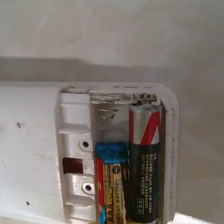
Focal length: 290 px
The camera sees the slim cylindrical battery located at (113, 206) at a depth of 0.089 m.
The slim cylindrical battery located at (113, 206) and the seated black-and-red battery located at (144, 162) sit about 0.017 m from each other.
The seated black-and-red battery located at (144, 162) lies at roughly 0.087 m from the camera.
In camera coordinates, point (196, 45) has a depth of 0.086 m.
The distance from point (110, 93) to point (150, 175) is 0.029 m.
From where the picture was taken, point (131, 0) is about 0.089 m away.
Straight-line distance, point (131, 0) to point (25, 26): 0.040 m.
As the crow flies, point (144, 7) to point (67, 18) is 0.027 m.
